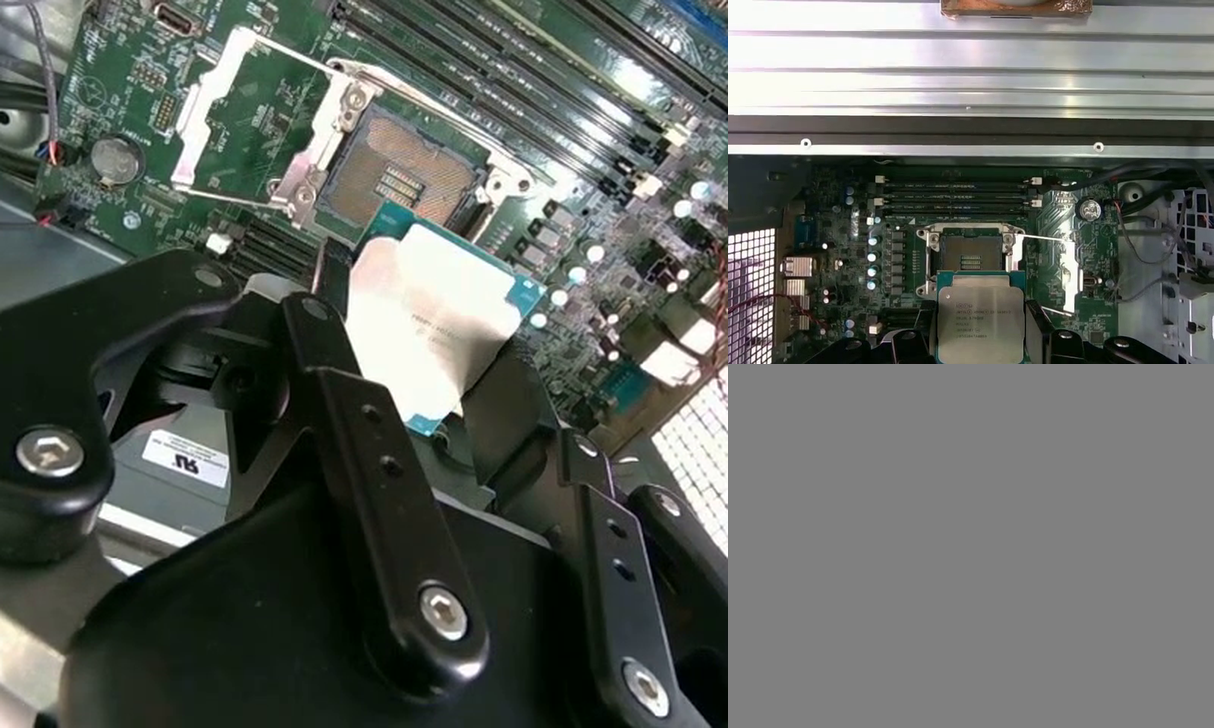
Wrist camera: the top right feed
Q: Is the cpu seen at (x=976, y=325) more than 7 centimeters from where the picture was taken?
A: yes
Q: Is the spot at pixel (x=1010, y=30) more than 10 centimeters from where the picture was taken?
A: yes
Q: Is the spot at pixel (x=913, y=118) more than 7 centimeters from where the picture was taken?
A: yes
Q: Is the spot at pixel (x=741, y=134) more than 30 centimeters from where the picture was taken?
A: no
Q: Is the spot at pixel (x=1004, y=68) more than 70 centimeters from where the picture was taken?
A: no
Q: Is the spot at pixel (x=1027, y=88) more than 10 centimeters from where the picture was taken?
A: yes
